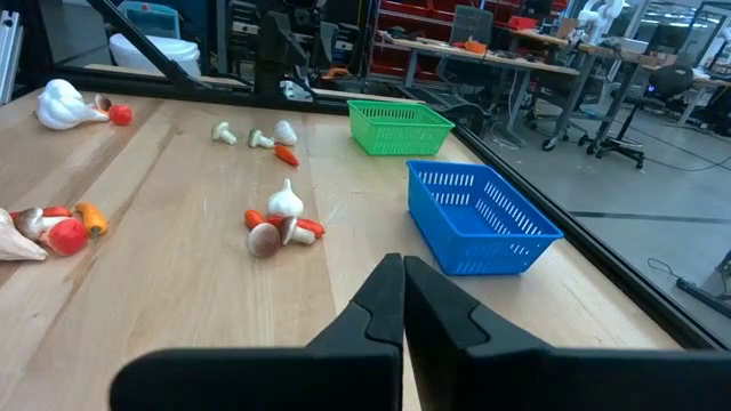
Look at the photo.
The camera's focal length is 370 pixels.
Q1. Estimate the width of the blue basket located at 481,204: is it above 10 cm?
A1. yes

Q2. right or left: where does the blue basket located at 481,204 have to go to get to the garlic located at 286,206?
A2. left

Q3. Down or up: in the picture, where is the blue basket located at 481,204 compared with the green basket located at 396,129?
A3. down

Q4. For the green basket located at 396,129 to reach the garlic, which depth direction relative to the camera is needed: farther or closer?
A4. closer

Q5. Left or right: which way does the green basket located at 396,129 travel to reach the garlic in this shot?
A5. left

